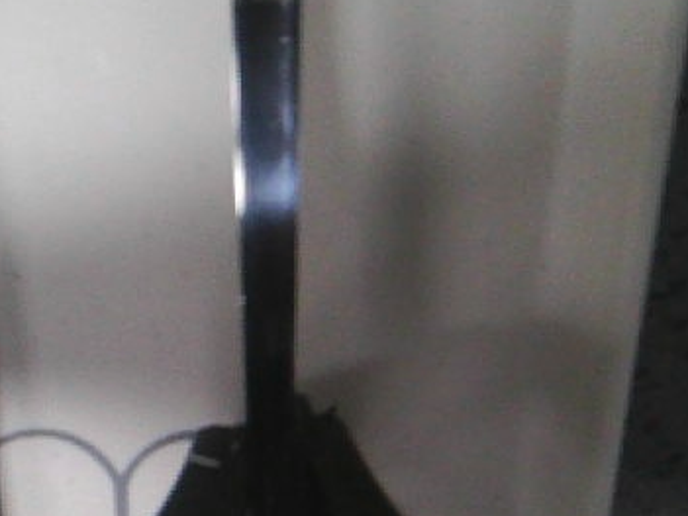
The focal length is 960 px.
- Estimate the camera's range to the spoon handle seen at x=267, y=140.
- about 10.1 centimetres
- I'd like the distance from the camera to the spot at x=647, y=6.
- about 11.2 centimetres
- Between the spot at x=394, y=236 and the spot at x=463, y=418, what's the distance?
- about 2.8 centimetres
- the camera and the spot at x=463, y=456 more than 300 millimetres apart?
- no
